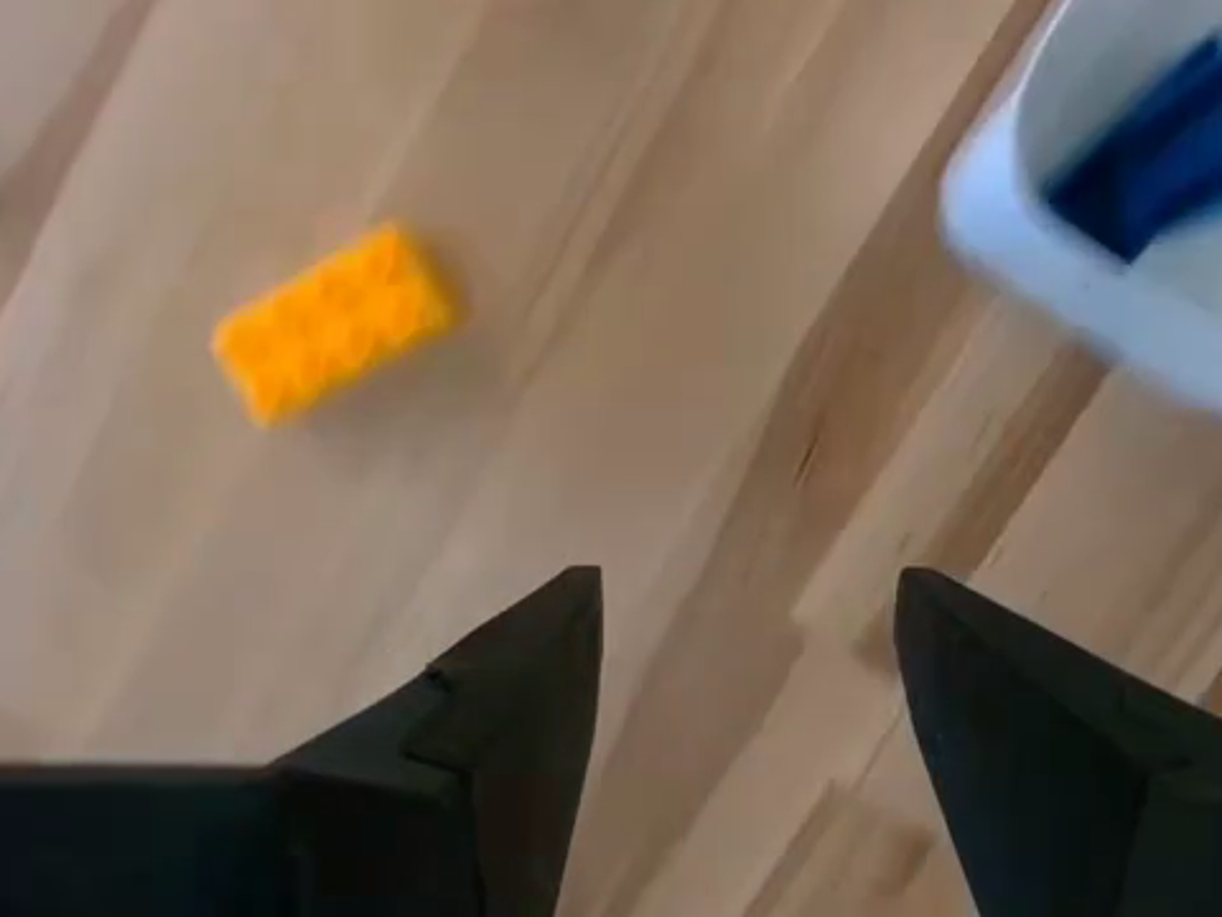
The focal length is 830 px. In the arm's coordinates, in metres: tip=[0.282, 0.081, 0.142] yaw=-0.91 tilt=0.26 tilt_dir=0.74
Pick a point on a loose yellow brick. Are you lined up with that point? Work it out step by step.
Loose yellow brick: at (332, 322)
Spot straight below the gripper: (732, 481)
Offset right in the image ≈ -0.119 m
Offset up in the image ≈ 0.049 m
Image right, in the arm's axes = (cos(yaw), sin(yaw)) = (cos(-0.91), sin(-0.91)) = (0.614, -0.790)
Image up, in the arm's axes = (-sin(yaw), cos(yaw)) = (0.790, 0.614)
Move = offset right * image right + offset up * image up = -0.119 * (0.614, -0.790) + 0.049 * (0.790, 0.614) = (-0.034, 0.124) m
Target = tip + move = (0.282, 0.081) + (-0.034, 0.124) = (0.248, 0.205) m
Distance to move = sqrt((-0.034)^2 + 0.124^2) = 0.129 m
Lined up (within 0.02 m)? 0.129 >= 0.02, so no
